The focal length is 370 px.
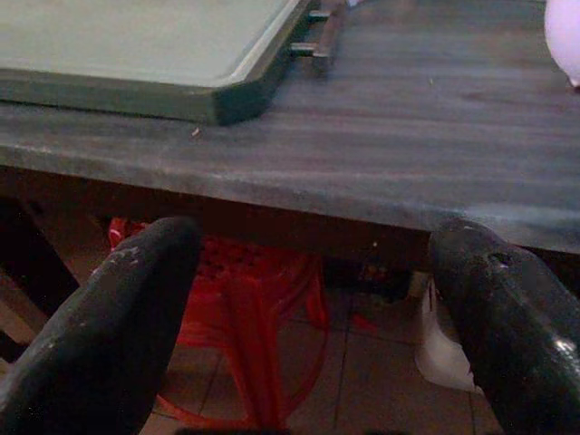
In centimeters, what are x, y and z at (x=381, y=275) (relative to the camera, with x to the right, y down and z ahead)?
(21.8, 13.9, 90.1)

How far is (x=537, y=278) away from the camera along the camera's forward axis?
0.07 m

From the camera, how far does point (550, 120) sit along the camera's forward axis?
0.20 meters

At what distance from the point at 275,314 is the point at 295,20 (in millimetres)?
349

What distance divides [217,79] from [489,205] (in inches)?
5.86

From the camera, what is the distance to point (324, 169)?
176mm

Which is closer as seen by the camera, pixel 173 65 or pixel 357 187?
pixel 357 187

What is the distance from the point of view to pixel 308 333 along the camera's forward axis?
874mm

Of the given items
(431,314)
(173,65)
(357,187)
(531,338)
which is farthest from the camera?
(431,314)

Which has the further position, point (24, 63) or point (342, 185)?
point (24, 63)

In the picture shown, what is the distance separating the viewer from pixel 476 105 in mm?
210

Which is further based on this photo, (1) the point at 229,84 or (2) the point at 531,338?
(1) the point at 229,84

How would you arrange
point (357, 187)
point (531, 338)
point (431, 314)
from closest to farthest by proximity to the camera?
point (531, 338)
point (357, 187)
point (431, 314)

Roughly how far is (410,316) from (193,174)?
2.742 ft

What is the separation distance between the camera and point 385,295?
91.7 cm

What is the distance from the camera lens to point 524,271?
0.07m

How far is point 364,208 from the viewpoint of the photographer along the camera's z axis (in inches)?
6.38

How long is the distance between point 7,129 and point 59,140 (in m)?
0.04

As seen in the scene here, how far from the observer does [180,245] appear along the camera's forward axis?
0.09 m

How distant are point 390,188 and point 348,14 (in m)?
0.24

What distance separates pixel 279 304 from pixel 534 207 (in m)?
0.37

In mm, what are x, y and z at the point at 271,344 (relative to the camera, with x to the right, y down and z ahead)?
(-29, 172, 503)

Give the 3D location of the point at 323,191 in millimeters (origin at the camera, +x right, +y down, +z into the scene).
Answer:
(14, -12, 166)
